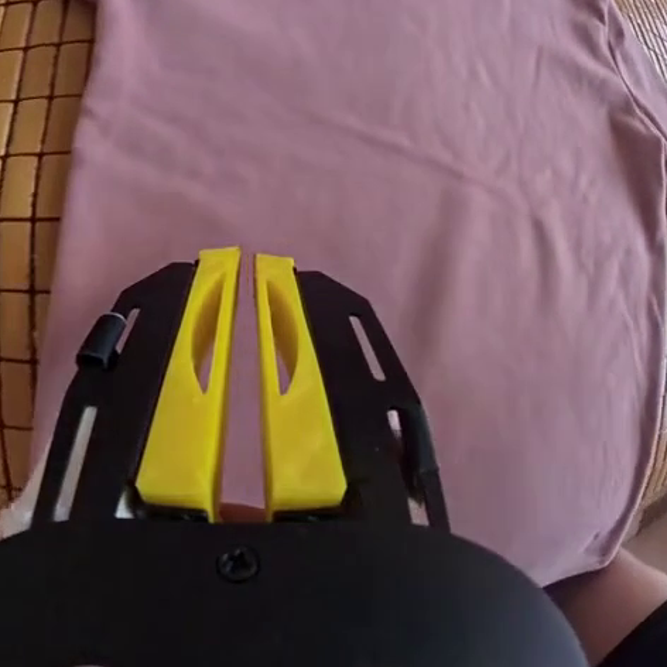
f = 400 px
1. distance from camera to the surface at (547,443)? No need to be exact.
Looks like 15 inches.
2. Can you tell if the surface at (534,543) is more than 30 inches away from the camera? Write 1 for yes and 0 for no.
0
3. the surface at (71,166) vs the surface at (445,273), which is further away
It's the surface at (445,273).
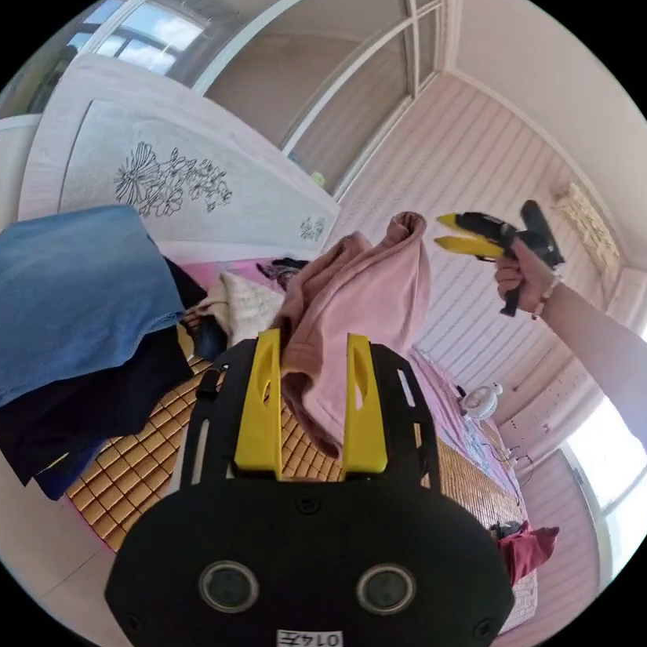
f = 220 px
4. distance from camera to the surface at (221,229)? No need to be exact.
Looks like 40 inches.
5. Can you tell if the surface at (260,294) is more than 60 inches away from the camera? Write 1 for yes and 0 for no.
0
6. the surface at (451,336) vs the surface at (481,470), which is further away
It's the surface at (451,336).
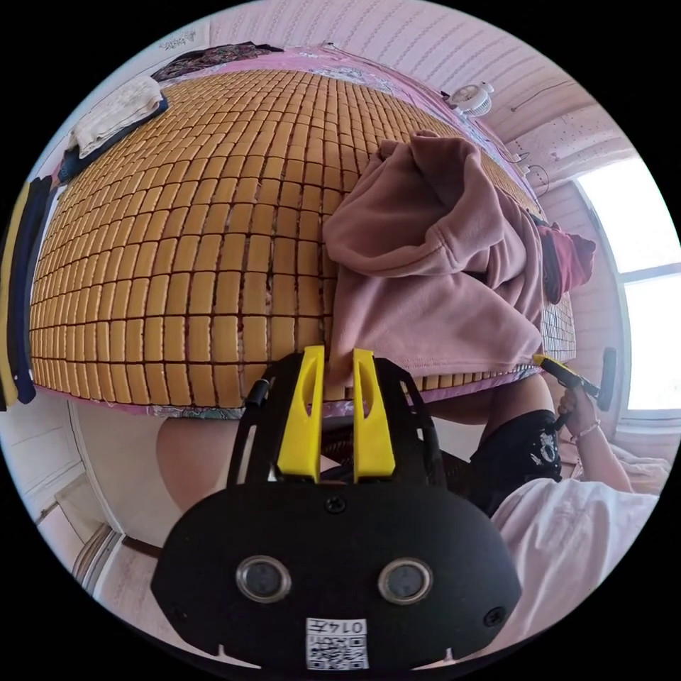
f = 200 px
7. distance from camera to the surface at (467,386)? No need to be exact.
Looks like 12 inches.
8. Can you tell if the surface at (247,282) is more than 4 inches away from the camera? Write 1 for yes and 0 for no.
1
9. the surface at (513,431) vs the surface at (174,396), which is further away
It's the surface at (513,431).
